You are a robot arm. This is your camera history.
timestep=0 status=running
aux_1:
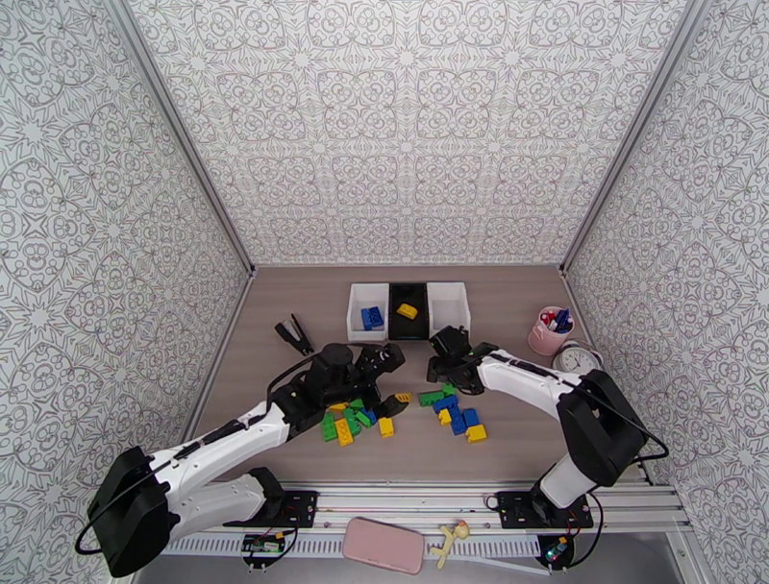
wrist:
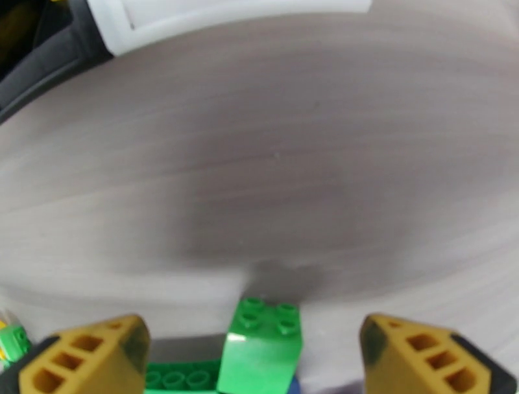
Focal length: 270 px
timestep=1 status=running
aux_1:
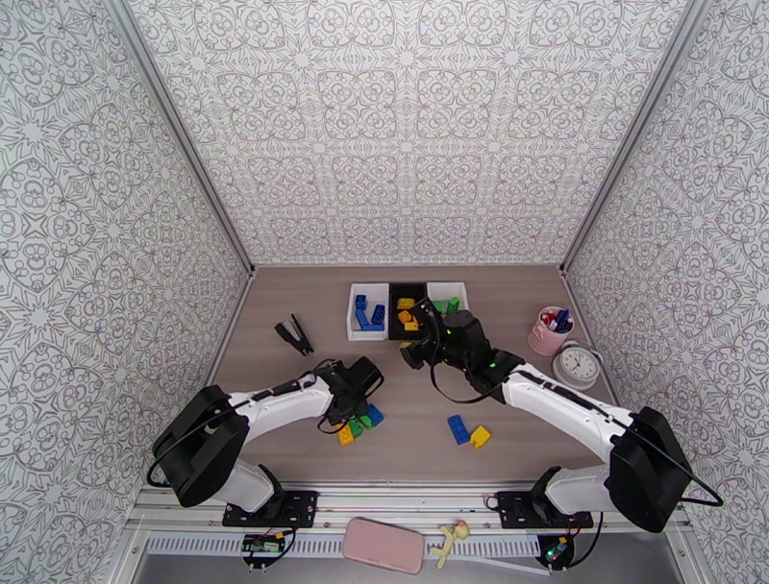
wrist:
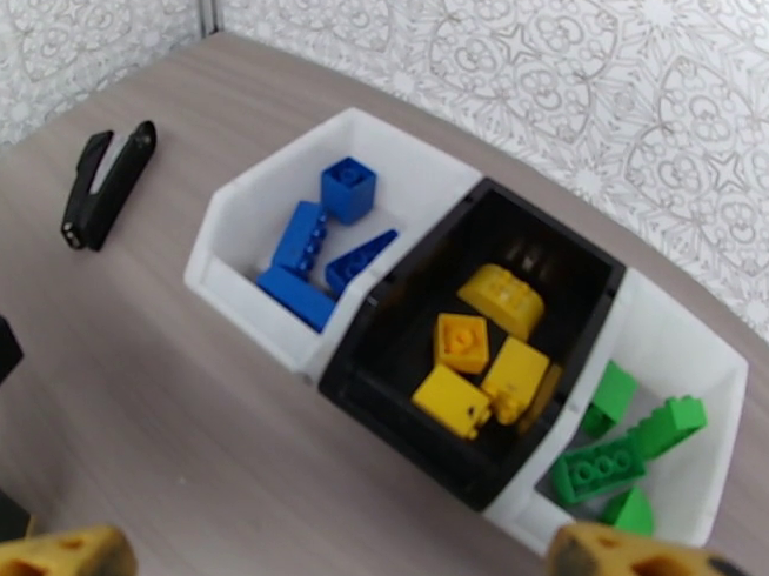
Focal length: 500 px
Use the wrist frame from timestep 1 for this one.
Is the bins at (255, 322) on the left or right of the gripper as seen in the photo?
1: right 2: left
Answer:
2
